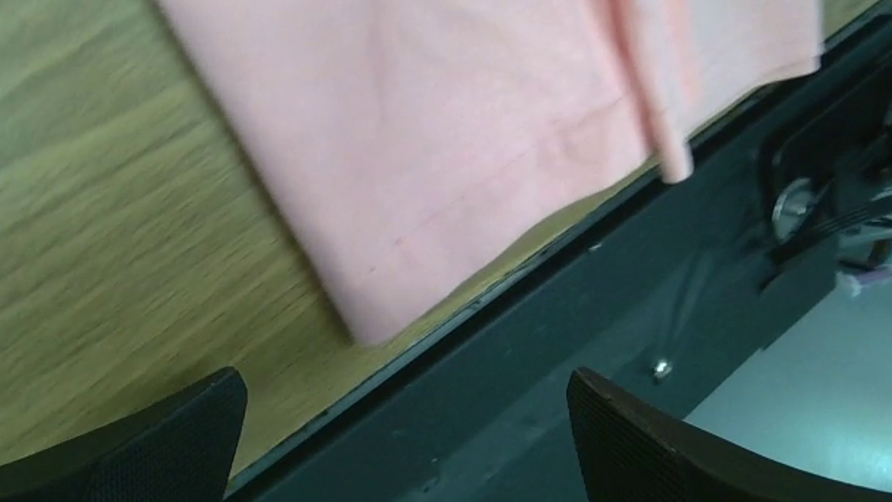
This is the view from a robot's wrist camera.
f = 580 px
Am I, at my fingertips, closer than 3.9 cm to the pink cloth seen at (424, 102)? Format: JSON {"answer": false}
